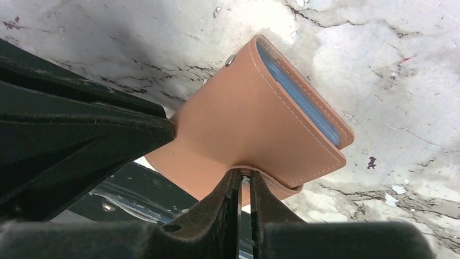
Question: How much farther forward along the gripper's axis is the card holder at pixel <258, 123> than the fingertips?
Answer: Approximately 0.8 cm.

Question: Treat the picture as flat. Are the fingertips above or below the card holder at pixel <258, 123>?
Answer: Below.

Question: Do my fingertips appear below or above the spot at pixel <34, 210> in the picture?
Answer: Above.

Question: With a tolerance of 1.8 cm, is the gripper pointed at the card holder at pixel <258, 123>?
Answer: No

